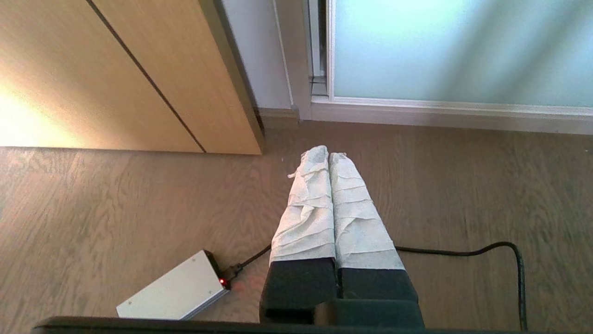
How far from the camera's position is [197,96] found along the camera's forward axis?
58.3 centimetres

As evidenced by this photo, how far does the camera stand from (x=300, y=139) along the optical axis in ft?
2.659

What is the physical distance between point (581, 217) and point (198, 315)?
88.6cm

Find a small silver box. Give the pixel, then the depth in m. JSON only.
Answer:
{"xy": [171, 292], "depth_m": 0.626}

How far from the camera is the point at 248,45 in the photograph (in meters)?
0.601

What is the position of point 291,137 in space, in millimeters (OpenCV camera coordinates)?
(-11, -92, 816)

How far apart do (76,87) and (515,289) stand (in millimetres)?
984

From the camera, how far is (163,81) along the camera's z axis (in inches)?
21.68

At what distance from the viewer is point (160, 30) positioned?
0.443 metres

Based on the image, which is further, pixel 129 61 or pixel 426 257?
pixel 426 257

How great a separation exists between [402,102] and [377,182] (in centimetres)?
21.6

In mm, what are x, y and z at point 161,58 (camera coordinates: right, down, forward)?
(-221, -187, 494)

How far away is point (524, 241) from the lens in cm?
65.6

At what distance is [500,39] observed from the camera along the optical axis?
570 millimetres

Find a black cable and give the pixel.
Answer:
[463,252]

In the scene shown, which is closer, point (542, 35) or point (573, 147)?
point (542, 35)

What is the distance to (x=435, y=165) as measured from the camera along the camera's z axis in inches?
29.64

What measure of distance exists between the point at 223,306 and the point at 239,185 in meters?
0.283

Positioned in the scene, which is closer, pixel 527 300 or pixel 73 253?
pixel 527 300
